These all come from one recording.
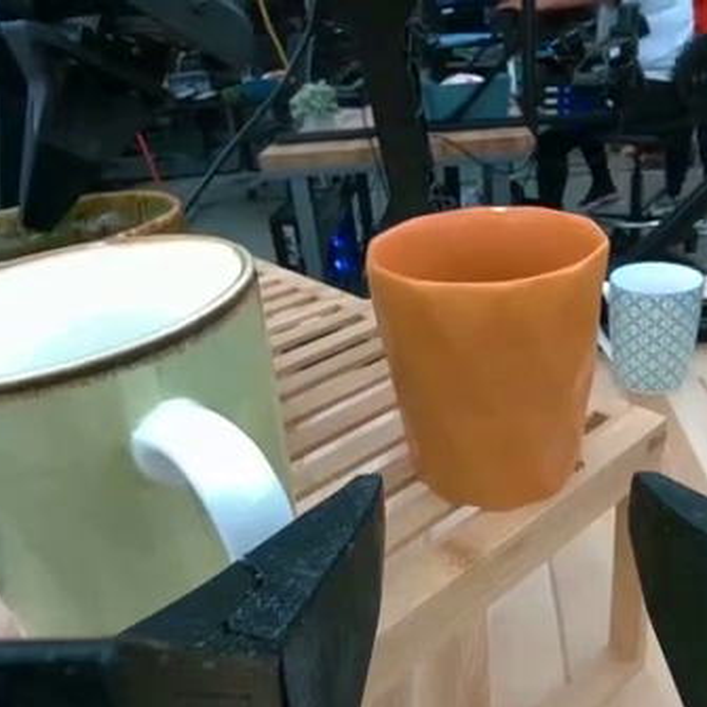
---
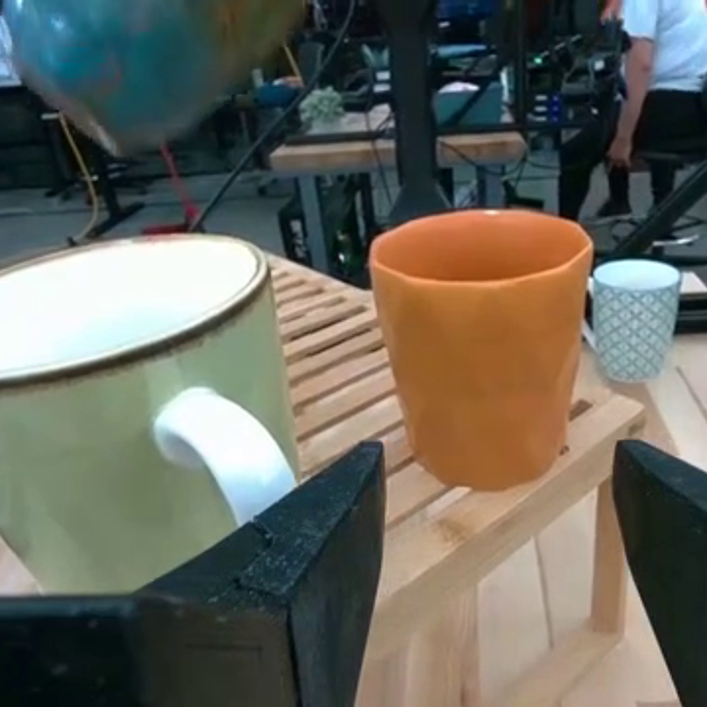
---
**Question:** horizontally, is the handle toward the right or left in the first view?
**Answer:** left

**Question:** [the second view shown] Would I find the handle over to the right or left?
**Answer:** left

